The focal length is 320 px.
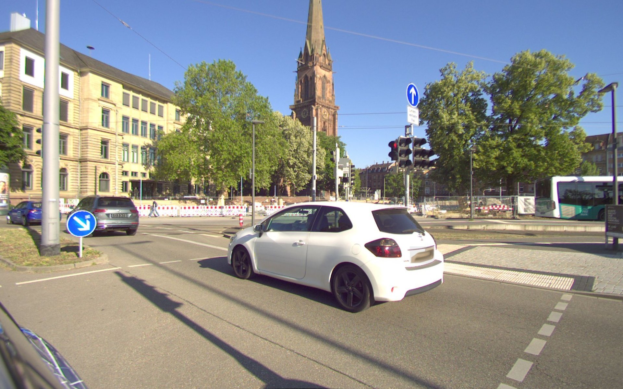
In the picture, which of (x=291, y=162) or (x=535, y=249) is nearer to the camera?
(x=535, y=249)

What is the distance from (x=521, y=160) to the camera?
3847 centimetres

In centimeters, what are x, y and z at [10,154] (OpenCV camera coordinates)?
(-2923, -374, 3192)

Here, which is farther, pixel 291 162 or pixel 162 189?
pixel 162 189

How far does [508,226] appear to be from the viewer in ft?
58.7

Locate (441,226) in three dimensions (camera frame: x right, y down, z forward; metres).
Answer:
(1.78, 0.43, 4.29)

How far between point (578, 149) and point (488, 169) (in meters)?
9.66

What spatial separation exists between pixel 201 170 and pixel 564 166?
145ft

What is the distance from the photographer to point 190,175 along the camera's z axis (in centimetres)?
4235

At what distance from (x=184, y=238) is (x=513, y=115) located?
47.2 metres

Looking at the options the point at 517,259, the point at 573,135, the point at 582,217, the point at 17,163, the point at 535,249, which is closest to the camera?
the point at 517,259

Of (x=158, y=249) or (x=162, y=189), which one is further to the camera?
(x=162, y=189)

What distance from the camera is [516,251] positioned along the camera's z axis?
9.20 meters

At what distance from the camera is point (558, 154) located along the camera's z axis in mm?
36895

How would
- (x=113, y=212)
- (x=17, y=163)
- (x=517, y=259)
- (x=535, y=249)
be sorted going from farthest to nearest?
(x=17, y=163), (x=113, y=212), (x=535, y=249), (x=517, y=259)

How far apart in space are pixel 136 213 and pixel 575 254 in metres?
14.5

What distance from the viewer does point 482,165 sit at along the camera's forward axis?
129 feet

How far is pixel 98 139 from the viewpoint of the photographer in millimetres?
46945

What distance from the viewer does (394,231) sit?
13.3 ft

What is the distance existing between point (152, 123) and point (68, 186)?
1742 centimetres

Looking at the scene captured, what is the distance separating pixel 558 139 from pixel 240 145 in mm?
39577

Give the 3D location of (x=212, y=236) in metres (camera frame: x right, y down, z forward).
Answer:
(-4.13, 1.84, 14.17)

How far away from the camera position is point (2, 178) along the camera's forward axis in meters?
30.9
